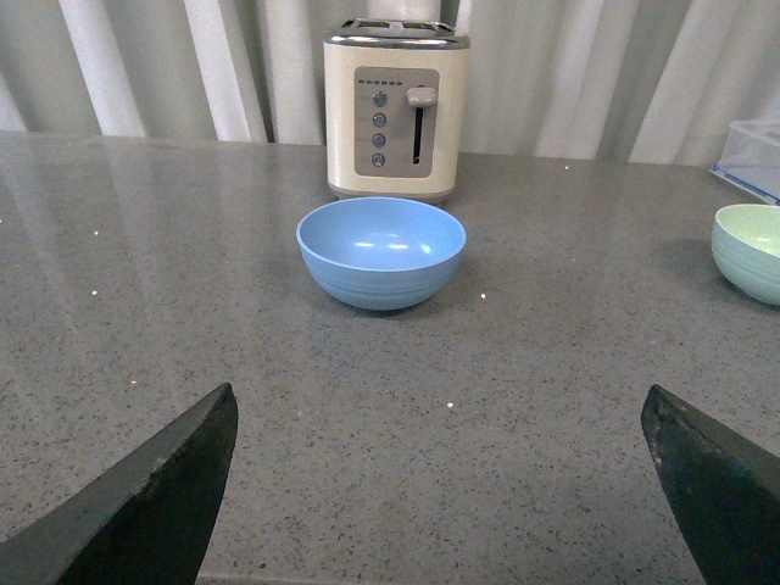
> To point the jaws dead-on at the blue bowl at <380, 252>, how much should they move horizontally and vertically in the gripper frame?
left 16mm, then down 121mm
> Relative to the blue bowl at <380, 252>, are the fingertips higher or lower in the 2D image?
lower
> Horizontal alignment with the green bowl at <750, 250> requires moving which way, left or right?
right
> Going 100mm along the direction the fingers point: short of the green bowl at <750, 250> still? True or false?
true
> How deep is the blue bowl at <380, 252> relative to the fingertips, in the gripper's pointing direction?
340mm
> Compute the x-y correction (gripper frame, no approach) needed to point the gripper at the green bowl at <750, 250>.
right 289mm, then down 94mm
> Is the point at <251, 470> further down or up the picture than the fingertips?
down
